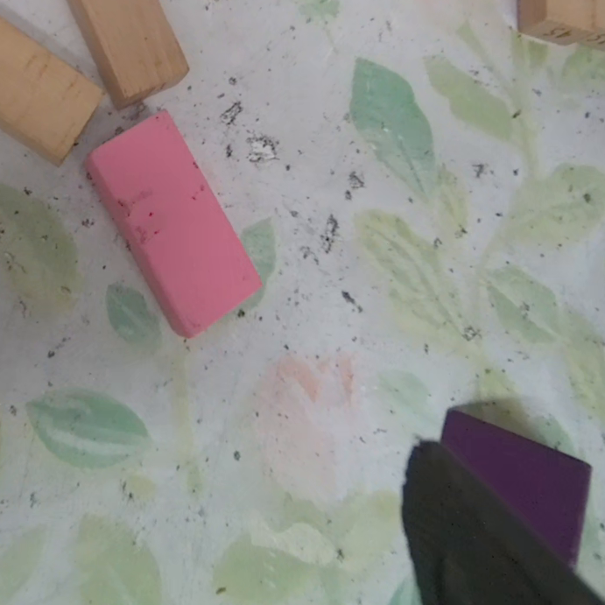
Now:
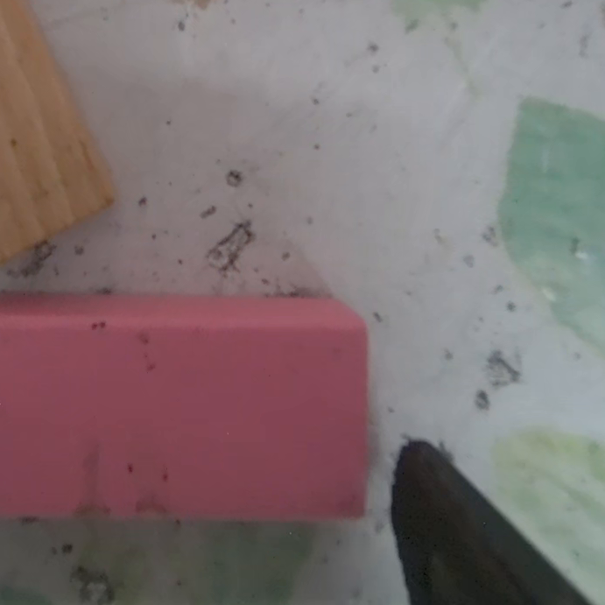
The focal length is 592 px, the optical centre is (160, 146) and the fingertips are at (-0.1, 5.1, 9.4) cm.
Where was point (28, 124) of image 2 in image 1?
[152, 31]
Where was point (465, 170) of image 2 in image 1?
[335, 86]
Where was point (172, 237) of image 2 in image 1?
[204, 106]
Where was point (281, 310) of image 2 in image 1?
[256, 145]
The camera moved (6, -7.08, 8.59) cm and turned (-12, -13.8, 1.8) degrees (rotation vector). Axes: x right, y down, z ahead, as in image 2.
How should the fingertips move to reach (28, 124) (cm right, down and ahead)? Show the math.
Same point in image 1: (152, 31)
Lens distortion: small
With the camera's turn undone = (152, 31) rotated by (12, 13.8, -1.8) degrees = (296, -113)
Disparity in x = 296 - 28 = 268 px
Pixels from centre = 296 - 160 = 136 px
Depth = (focal length × move right - pixels from centre × move ahead) / disparity = (592 × 6 - 136 × 8.59) / 268 = (3552 - 1168.24) / 268 = 2383.76 / 268 = 8.9 cm
Right of the camera = (x - centre x) × depth / focal length = (28 - 160) × 8.9 / 592 = -2.0 cm
Down from the camera = (y - centre y) × depth / focal length = (124 - 146) × 8.9 / 592 = -0.3 cm
From the fingertips = (right, down, depth) - fingertips = (-2.0, -0.3, 8.9) - (-0.1, 5.1, 9.4) = (-1.9, -5.4, -0.5) cm
Would the fingertips close on that exact spot? no
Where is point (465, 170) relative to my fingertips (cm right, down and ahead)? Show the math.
Same point in image 1: (335, 86)
Lens distortion: small
With the camera's turn undone = (335, 86) rotated by (12, 13.8, -1.8) degrees = (515, -68)
Disparity in y = -68 - 170 = -238 px
Pixels from centre = -68 - 146 = -214 px
Depth = (focal length × move down - pixels from centre × move ahead) / disparity = (592 × (-7.08) - (-214) × 8.59) / (-238) = (-4191.36 - (-1838.26)) / (-238) = -2353.1 / (-238) = 9.9 cm
Right of the camera = (x - centre x) × depth / focal length = (465 - 160) × 9.9 / 592 = 5.1 cm
Down from the camera = (y - centre y) × depth / focal length = (170 - 146) × 9.9 / 592 = 0.4 cm
From the fingertips = (right, down, depth) - fingertips = (5.1, 0.4, 9.9) - (-0.1, 5.1, 9.4) = (5.2, -4.7, 0.5) cm
Would the fingertips close on that exact spot? no
